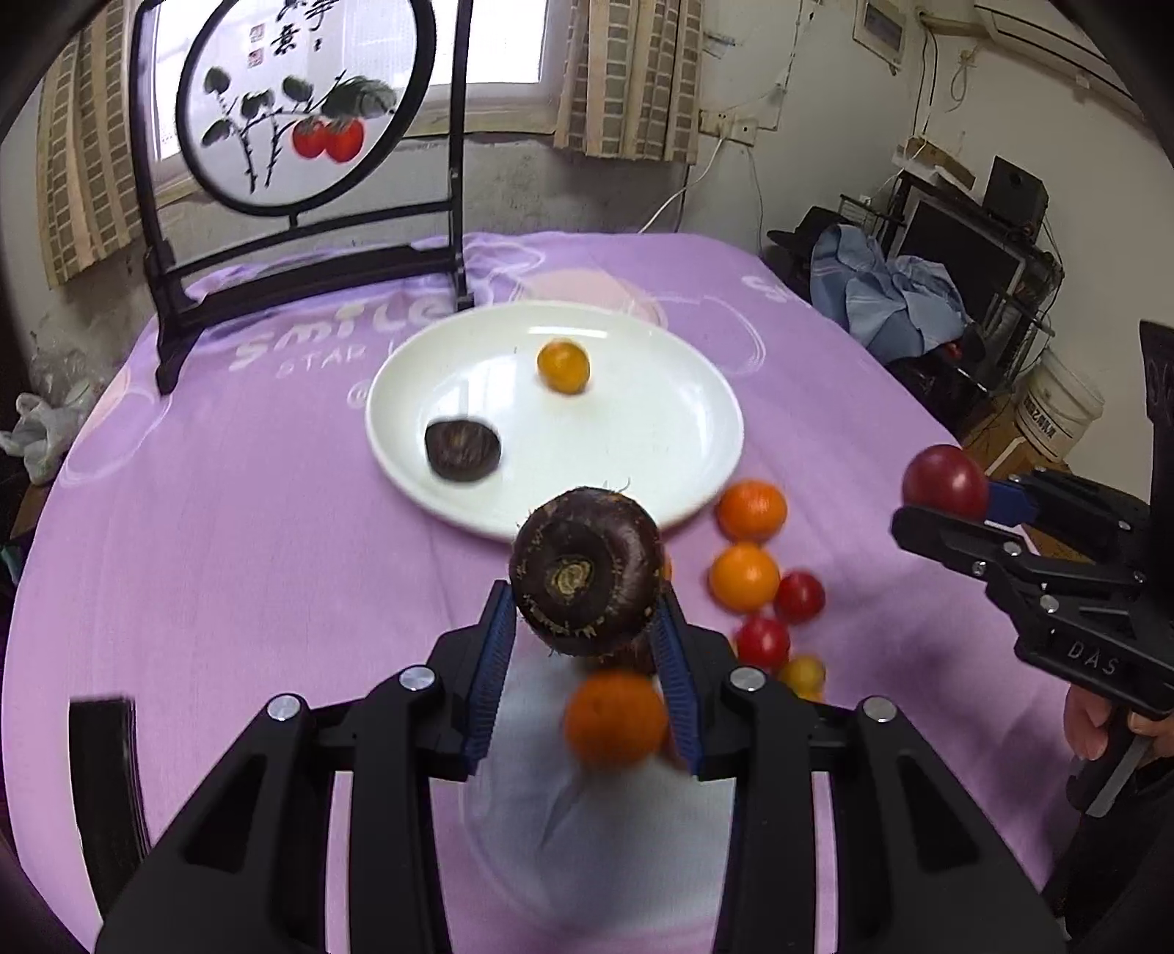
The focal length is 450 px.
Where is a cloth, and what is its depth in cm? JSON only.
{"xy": [587, 821], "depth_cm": 15.5}
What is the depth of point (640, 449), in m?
0.304
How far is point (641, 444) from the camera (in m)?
0.308
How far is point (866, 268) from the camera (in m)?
0.900
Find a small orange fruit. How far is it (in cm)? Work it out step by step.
Pixel: (563, 366)
Edges: (563, 339), (563, 395)
Apparent size = 395 - 339 = 56 px
Physical size ≈ 4.2 cm
Distance = focal length * physical size / apparent size = 450 * 4.2 / 56 = 33.8 cm
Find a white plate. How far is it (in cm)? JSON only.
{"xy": [660, 470], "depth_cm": 29.3}
